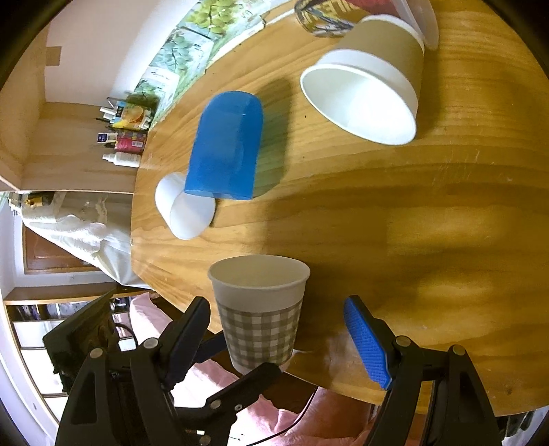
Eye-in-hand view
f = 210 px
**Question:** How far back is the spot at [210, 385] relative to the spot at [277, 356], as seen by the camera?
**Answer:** 61.2 centimeters.

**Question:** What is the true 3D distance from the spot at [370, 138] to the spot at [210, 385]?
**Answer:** 100.0 centimeters.

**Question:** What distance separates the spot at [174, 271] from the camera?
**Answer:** 32.6 centimeters.

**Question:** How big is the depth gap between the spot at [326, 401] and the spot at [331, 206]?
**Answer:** 18.1 centimeters.

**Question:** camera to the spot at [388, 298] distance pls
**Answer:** 12.4 centimeters.

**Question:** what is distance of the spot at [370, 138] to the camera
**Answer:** 12.4 centimeters.

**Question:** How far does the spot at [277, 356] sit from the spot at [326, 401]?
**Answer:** 33.1 centimeters.

